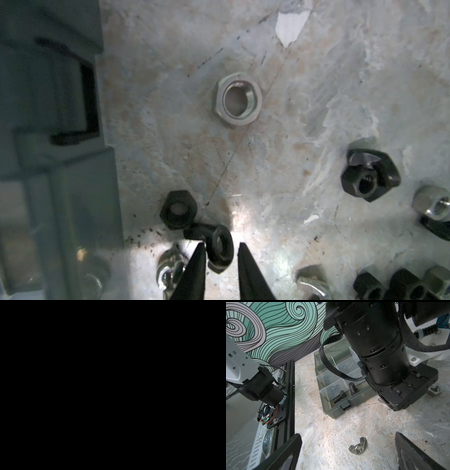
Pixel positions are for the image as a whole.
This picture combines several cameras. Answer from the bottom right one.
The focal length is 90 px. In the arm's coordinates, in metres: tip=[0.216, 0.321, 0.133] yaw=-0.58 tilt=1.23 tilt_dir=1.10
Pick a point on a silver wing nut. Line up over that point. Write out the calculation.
Silver wing nut: at (357, 448)
Spot straight below the gripper: (365, 457)
Error right in the image: about -0.012 m
Error up in the image: about 0.014 m
Image right, in the arm's axes = (cos(yaw), sin(yaw)) = (cos(-0.58), sin(-0.58)) = (0.836, -0.548)
Image up, in the arm's axes = (-sin(yaw), cos(yaw)) = (0.548, 0.836)
Move = error right * image right + error up * image up = -0.012 * (0.836, -0.548) + 0.014 * (0.548, 0.836) = (-0.002, 0.018) m
Target = tip + move = (0.216, 0.321) + (-0.002, 0.018) = (0.214, 0.339) m
Distance to move = sqrt((-0.002)^2 + 0.018^2) = 0.018 m
Lined up already (within 0.02 m)? 0.018 < 0.02, so yes
